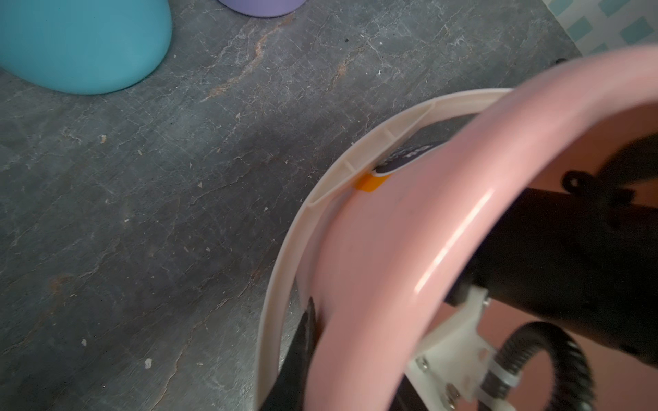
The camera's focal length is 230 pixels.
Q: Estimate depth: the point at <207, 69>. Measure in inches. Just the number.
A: 11.2
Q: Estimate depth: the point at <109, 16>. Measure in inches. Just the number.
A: 7.7
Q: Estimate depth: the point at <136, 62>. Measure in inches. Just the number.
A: 9.6
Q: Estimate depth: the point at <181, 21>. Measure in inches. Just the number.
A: 11.5
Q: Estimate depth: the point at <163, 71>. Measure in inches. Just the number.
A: 10.8
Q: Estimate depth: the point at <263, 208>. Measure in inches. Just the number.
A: 10.3
